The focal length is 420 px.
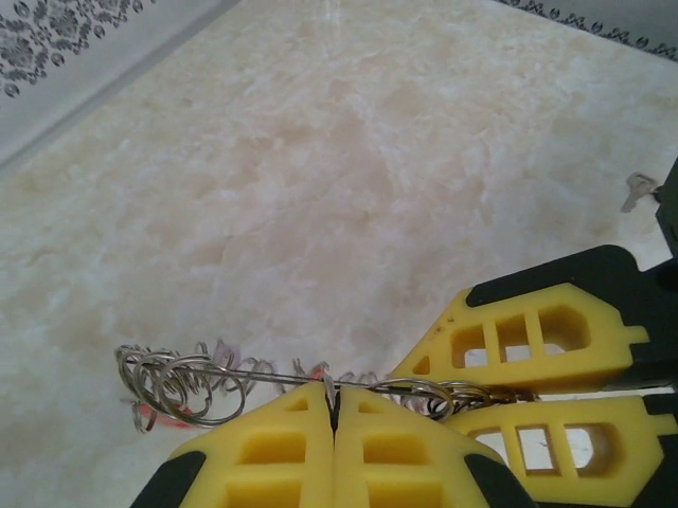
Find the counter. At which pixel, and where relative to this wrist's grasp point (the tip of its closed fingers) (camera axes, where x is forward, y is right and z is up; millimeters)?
[350,180], offset (323, 17, 111)

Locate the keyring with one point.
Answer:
(196, 379)

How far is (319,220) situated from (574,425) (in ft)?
1.061

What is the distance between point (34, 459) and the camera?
0.308m

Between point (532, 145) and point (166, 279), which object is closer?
point (166, 279)

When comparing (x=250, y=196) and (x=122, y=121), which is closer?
(x=250, y=196)

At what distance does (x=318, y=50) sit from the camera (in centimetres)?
51.5

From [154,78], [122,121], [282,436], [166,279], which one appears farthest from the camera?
[154,78]

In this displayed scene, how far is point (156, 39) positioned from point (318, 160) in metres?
0.302

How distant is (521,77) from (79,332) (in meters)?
0.528

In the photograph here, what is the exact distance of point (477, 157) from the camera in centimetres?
42.4

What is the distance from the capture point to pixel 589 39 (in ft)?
1.649

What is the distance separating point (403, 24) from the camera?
0.532 meters

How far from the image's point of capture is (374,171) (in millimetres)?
421

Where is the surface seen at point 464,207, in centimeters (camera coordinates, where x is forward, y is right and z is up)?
(39.5, 12.6, 4.7)

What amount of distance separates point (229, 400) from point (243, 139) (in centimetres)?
27.1

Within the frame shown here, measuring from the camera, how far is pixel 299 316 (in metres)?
0.352

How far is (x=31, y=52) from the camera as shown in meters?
0.440

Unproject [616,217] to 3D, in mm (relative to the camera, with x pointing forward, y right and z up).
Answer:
(383, 264, 37)
